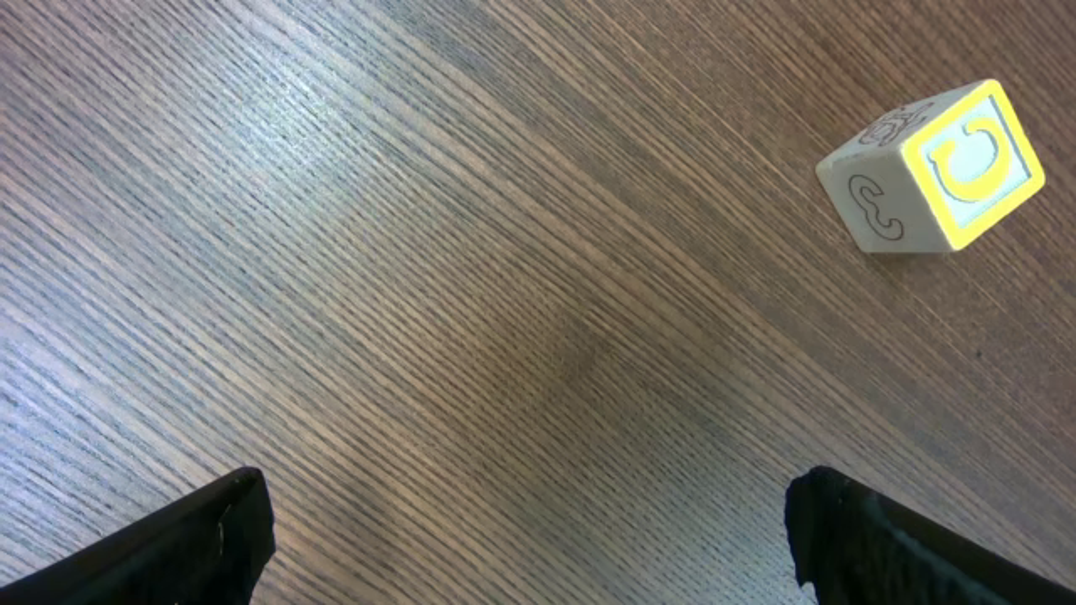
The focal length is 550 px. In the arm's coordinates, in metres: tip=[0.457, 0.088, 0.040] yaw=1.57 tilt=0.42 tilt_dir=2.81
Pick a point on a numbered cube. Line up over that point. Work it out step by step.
Numbered cube: pixel (935, 170)
Where the gripper would land: (508, 416)
Offset right in the picture ≈ 0.097 m
Offset up in the picture ≈ 0.064 m
Picture right, in the arm's axes = (cos(yaw), sin(yaw)) = (cos(1.57), sin(1.57)) = (0.001, 1.000)
Picture up, in the arm's axes = (-sin(yaw), cos(yaw)) = (-1.000, 0.001)
Move = offset right * picture right + offset up * picture up = 0.097 * (0.001, 1.000) + 0.064 * (-1.000, 0.001) = (-0.064, 0.097) m
Target = tip + move = (0.457, 0.088) + (-0.064, 0.097) = (0.393, 0.185) m
Distance to move = sqrt((-0.064)^2 + 0.097^2) = 0.116 m
Already lined up (within 0.02 m)? 0.116 >= 0.02, so no
